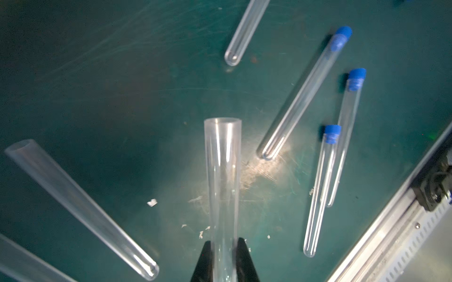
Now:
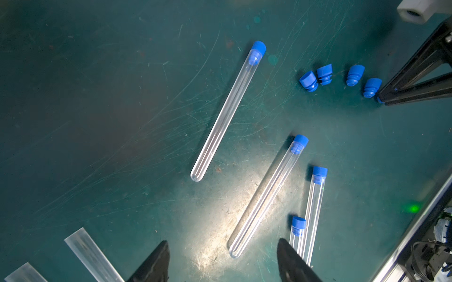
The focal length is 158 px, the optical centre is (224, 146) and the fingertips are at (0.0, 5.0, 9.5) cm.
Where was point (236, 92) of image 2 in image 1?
out of view
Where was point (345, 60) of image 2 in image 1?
out of view
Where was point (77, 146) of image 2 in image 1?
out of view
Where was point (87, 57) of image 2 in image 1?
out of view
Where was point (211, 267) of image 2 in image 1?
[242, 171]
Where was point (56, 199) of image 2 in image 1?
[63, 66]
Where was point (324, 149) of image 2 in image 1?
[361, 56]
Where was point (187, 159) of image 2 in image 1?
[220, 40]
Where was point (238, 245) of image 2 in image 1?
[271, 150]
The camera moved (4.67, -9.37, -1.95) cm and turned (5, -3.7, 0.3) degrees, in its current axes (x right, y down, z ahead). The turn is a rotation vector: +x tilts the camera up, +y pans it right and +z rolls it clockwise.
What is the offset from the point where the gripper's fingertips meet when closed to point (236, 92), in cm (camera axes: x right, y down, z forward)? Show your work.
Same point in image 1: out of view, so can't triangulate
Estimated depth: about 18.2 cm
Right of the camera: about 1.4 cm
Down from the camera: about -5.8 cm
From the fingertips = (right, down, depth) - fingertips = (1.4, -5.8, 18.2) - (0.0, 5.0, 9.5) = (1.4, -10.8, 8.7) cm
Would the fingertips close on that exact spot? no
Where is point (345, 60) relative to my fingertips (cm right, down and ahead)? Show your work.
Same point in image 1: out of view, so can't triangulate
Estimated depth: about 21.0 cm
Right of the camera: about 16.1 cm
Down from the camera: about -10.7 cm
From the fingertips = (right, down, depth) - fingertips = (16.1, -10.7, 21.0) - (0.0, 5.0, 9.5) = (16.1, -15.7, 11.5) cm
Would the fingertips close on that exact spot? no
